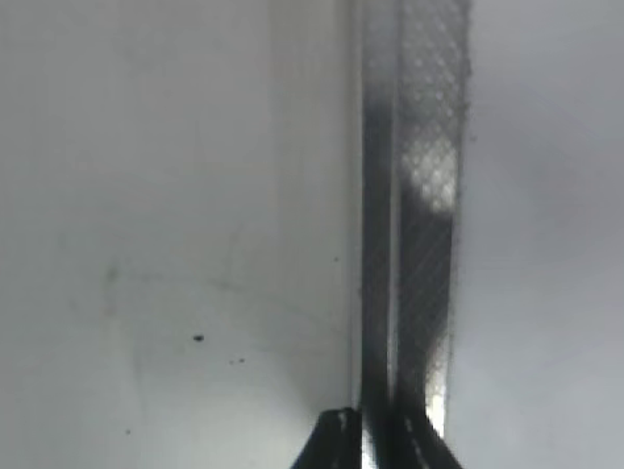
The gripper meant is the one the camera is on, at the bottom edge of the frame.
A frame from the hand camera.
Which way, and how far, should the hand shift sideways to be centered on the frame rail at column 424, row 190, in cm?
1.0 cm to the right

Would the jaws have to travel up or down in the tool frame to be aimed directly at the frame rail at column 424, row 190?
up

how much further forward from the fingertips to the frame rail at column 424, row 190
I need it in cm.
0.9 cm

